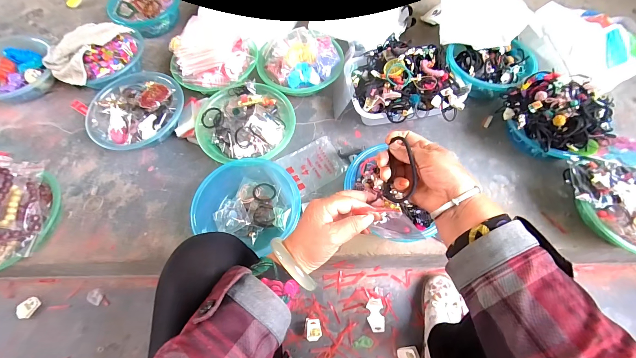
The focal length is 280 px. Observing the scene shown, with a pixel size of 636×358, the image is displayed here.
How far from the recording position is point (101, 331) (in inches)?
28.13

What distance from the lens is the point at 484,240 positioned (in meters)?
0.277

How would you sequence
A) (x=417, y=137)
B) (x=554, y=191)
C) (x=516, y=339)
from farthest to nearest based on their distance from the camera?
1. (x=554, y=191)
2. (x=417, y=137)
3. (x=516, y=339)

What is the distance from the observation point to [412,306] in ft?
2.386

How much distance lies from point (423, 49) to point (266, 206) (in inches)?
21.59

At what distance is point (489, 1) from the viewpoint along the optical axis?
84.8cm

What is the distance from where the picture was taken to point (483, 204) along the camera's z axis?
0.295 m

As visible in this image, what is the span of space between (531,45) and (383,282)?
77.5 cm

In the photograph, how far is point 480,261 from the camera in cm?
27.5

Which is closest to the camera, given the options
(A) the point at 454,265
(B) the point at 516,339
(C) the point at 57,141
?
(B) the point at 516,339

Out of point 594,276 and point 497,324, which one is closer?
point 497,324

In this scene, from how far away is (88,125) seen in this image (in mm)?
686

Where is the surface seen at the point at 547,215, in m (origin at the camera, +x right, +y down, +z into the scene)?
(0.517, 0.082, 0.630)

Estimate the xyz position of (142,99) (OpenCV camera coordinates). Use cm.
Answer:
(-42.3, -19.1, 67.4)

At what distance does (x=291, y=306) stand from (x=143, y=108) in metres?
0.625

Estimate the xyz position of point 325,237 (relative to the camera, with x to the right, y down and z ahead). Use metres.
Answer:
(0.008, 0.063, 0.301)

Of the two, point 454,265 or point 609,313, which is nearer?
point 454,265

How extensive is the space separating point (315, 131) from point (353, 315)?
0.493 metres

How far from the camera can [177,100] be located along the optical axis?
0.725 meters

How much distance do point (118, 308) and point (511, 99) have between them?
1.134 metres

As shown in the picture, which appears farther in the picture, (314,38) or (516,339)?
(314,38)

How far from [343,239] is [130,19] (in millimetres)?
1003

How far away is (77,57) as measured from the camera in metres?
0.724
